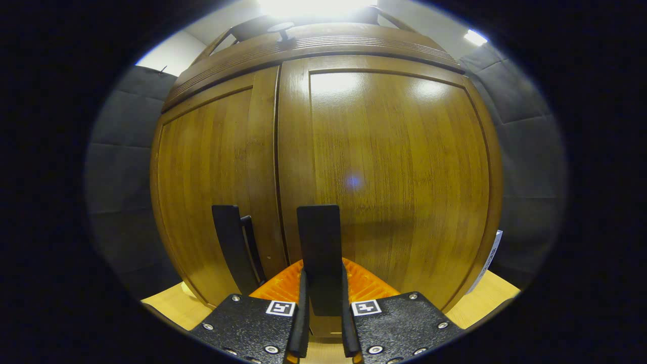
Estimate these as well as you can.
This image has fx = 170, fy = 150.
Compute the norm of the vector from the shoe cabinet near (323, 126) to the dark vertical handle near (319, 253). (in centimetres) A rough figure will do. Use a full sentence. The distance from the shoe cabinet near (323, 126) to the dark vertical handle near (319, 253) is 12 cm.
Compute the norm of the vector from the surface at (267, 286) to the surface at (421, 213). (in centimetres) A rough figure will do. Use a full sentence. The distance from the surface at (267, 286) to the surface at (421, 213) is 15 cm.
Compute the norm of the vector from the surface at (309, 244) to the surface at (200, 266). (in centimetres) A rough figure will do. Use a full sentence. The distance from the surface at (309, 244) to the surface at (200, 266) is 21 cm.
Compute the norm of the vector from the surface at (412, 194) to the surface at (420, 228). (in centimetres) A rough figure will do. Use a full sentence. The distance from the surface at (412, 194) to the surface at (420, 228) is 4 cm.
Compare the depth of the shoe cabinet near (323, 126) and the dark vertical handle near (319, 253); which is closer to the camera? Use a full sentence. Between the shoe cabinet near (323, 126) and the dark vertical handle near (319, 253), the one closer to the camera is the dark vertical handle.
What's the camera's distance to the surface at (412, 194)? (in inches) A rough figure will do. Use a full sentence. The surface at (412, 194) is at a depth of 5 in.
